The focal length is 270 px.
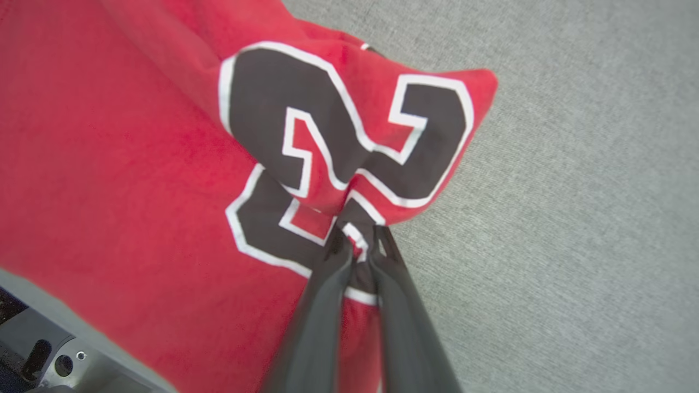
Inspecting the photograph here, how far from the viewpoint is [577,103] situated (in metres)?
0.138

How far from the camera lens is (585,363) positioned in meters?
0.138

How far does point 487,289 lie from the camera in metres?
0.135

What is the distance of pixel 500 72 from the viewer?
13.4 cm

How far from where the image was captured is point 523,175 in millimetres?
134

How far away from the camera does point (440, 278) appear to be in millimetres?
133

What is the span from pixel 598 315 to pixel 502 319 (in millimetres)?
56

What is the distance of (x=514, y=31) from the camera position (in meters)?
0.136

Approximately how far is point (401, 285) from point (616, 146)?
6.21 inches

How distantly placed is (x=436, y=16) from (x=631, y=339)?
20.5cm

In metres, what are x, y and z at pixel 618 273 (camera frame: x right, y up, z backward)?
(0.147, -0.043, -0.138)

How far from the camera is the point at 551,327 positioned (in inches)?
5.38

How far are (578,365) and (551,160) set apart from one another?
0.112 metres

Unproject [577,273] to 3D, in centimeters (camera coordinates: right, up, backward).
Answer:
(12.1, -4.2, -13.7)

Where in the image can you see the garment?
(137, 164)
